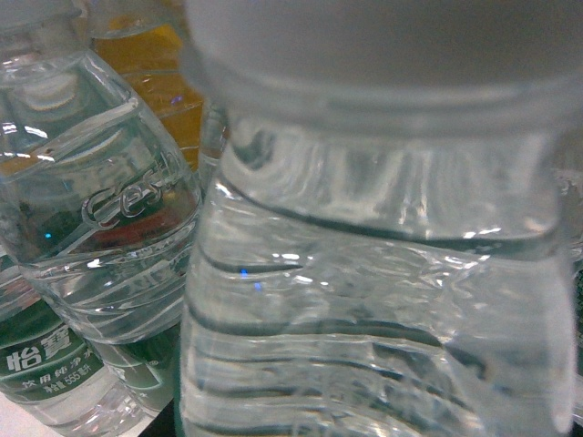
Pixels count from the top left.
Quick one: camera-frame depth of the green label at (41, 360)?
153 mm
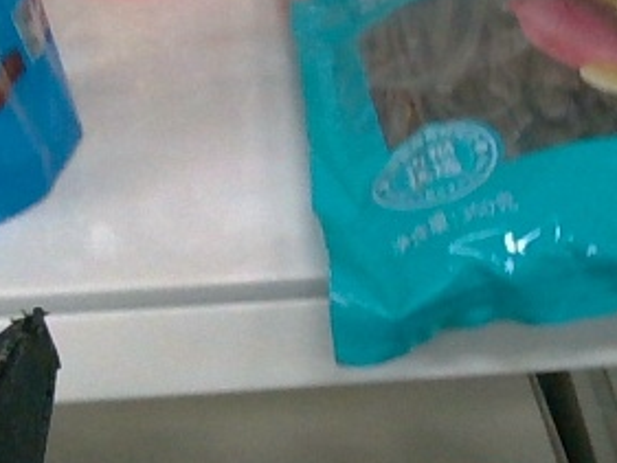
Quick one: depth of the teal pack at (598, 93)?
285 mm
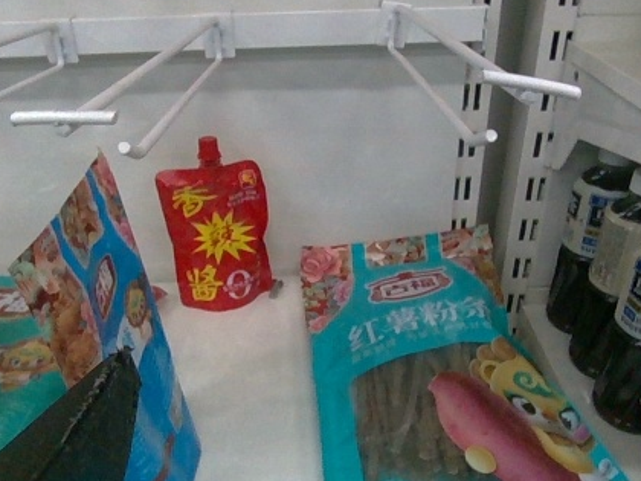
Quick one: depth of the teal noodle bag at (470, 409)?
426 mm
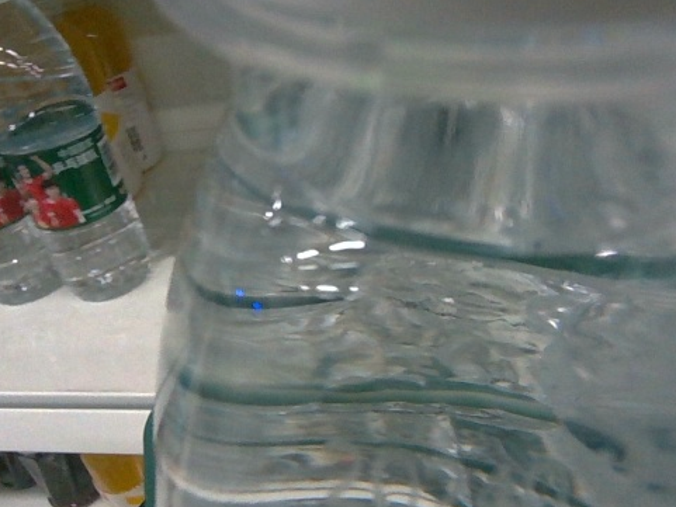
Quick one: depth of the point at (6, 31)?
314 mm
